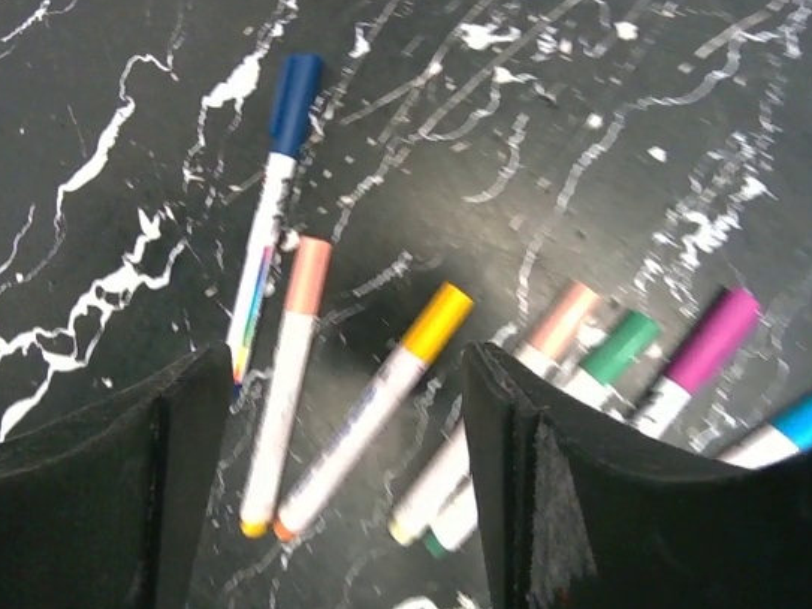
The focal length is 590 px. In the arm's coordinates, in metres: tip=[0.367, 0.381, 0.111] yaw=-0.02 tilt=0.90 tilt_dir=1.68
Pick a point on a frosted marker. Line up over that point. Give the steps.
Frosted marker: at (447, 308)
Going straight down, the gripper lands at: (387, 330)
Error right in the picture: about 0.024 m
Error up in the picture: about 0.008 m
Picture right, in the arm's axes = (cos(yaw), sin(yaw)) = (cos(-0.02), sin(-0.02)) = (1.000, -0.020)
Picture up, in the arm's axes = (-sin(yaw), cos(yaw)) = (0.020, 1.000)
Move = error right * picture right + error up * picture up = 0.024 * (1.000, -0.020) + 0.008 * (0.020, 1.000) = (0.024, 0.008) m
Target = tip + move = (0.367, 0.381) + (0.024, 0.008) = (0.391, 0.389) m
Distance to move = sqrt(0.024^2 + 0.008^2) = 0.025 m
Already lined up (within 0.02 m)? 0.025 >= 0.02, so no
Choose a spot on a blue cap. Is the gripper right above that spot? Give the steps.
Blue cap: at (298, 81)
Going straight down, the gripper lands at: (387, 330)
Error right in the picture: about -0.033 m
Error up in the picture: about 0.096 m
Picture right, in the arm's axes = (cos(yaw), sin(yaw)) = (cos(-0.02), sin(-0.02)) = (1.000, -0.020)
Picture up, in the arm's axes = (-sin(yaw), cos(yaw)) = (0.020, 1.000)
Move = error right * picture right + error up * picture up = -0.033 * (1.000, -0.020) + 0.096 * (0.020, 1.000) = (-0.031, 0.097) m
Target = tip + move = (0.367, 0.381) + (-0.031, 0.097) = (0.336, 0.478) m
Distance to move = sqrt((-0.031)^2 + 0.097^2) = 0.102 m
Lined up (within 0.02 m)? 0.102 >= 0.02, so no
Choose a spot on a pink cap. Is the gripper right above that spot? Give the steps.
Pink cap: at (724, 328)
Going straight down, the gripper lands at: (387, 330)
Error right in the picture: about 0.124 m
Error up in the picture: about 0.001 m
Picture right, in the arm's axes = (cos(yaw), sin(yaw)) = (cos(-0.02), sin(-0.02)) = (1.000, -0.020)
Picture up, in the arm's axes = (-sin(yaw), cos(yaw)) = (0.020, 1.000)
Move = error right * picture right + error up * picture up = 0.124 * (1.000, -0.020) + 0.001 * (0.020, 1.000) = (0.124, -0.001) m
Target = tip + move = (0.367, 0.381) + (0.124, -0.001) = (0.491, 0.380) m
Distance to move = sqrt(0.124^2 + (-0.001)^2) = 0.124 m
Lined up (within 0.02 m)? 0.124 >= 0.02, so no
